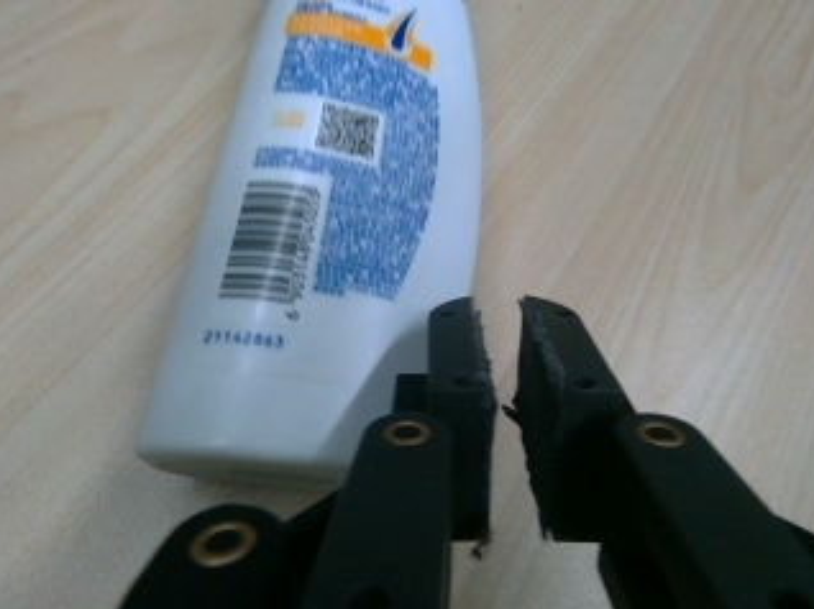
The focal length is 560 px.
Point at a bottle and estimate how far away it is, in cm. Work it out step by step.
Pixel: (336, 246)
Endpoints: (208, 205), (468, 280)
Size in pixels = sqrt((468 - 208)**2 + (280 - 205)**2) = 271 px
Actual size ~ 5.8 cm
Distance from the camera = focal length * actual size / size in pixels = 560 * 5.8 / 271 = 12.0 cm
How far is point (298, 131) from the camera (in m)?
0.116
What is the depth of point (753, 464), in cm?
14.1
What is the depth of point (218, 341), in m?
0.102
